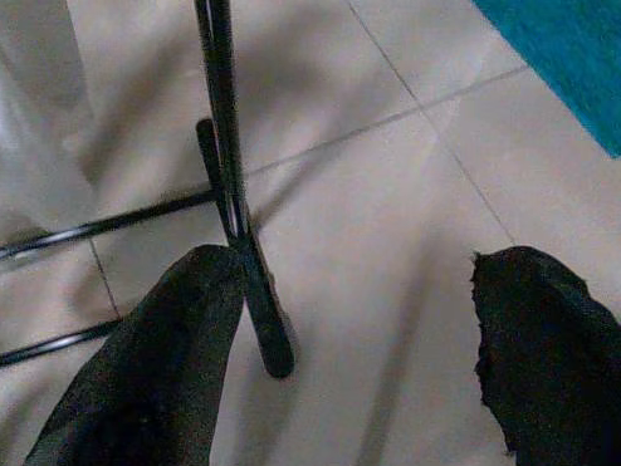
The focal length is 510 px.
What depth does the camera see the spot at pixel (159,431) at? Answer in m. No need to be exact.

0.06

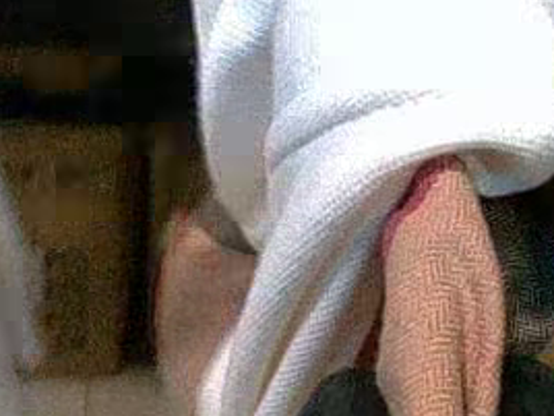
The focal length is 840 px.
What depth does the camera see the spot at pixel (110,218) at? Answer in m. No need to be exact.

0.99

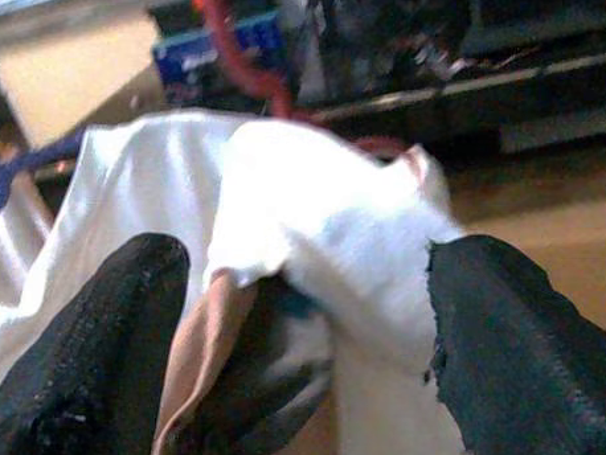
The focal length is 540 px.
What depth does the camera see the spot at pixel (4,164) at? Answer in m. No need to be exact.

0.27

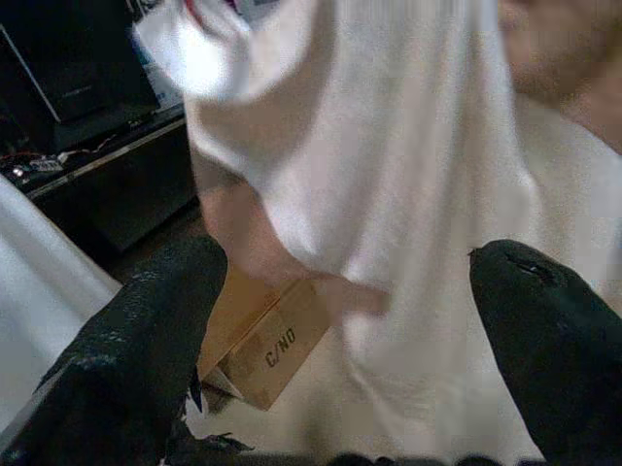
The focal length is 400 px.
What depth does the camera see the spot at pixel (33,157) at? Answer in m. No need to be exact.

0.56

